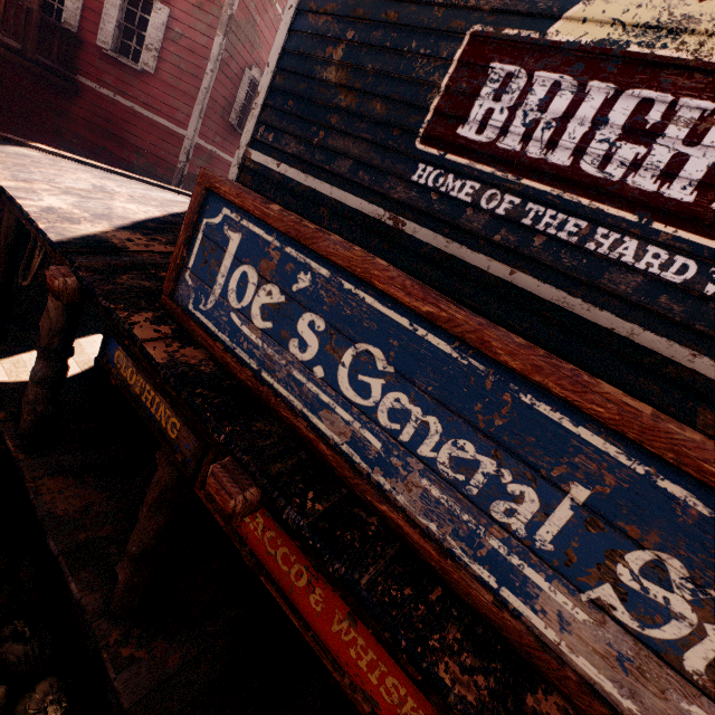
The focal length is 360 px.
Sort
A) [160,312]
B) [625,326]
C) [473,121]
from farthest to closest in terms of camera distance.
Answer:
[473,121], [625,326], [160,312]

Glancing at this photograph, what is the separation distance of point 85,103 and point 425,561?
12.6 meters

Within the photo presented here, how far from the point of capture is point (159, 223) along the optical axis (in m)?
3.57

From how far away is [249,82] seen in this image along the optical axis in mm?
9875

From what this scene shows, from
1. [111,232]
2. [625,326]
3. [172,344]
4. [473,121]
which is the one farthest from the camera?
[473,121]

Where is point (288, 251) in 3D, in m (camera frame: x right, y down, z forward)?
(-0.33, -0.51, 1.74)

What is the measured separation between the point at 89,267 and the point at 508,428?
279 centimetres

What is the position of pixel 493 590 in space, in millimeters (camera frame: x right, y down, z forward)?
(475, 815, 1251)

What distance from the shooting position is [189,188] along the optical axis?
9719 mm

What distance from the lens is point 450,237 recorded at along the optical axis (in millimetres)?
3328

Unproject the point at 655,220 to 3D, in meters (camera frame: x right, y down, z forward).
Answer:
(2.12, -0.98, 2.55)

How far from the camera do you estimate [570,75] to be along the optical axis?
9.21ft

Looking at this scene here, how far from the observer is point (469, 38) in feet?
10.6

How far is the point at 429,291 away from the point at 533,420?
0.57 meters

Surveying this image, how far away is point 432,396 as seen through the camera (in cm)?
136

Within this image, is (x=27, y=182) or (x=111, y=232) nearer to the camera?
(x=111, y=232)

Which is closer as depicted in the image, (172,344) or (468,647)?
(468,647)

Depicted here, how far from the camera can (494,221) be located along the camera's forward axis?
10.3 ft

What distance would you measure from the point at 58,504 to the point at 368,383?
410cm

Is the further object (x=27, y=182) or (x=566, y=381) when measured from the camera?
(x=27, y=182)

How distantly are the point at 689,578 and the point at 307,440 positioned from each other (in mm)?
1346

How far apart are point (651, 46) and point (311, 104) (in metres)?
3.21

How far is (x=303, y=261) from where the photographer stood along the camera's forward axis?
1.69m
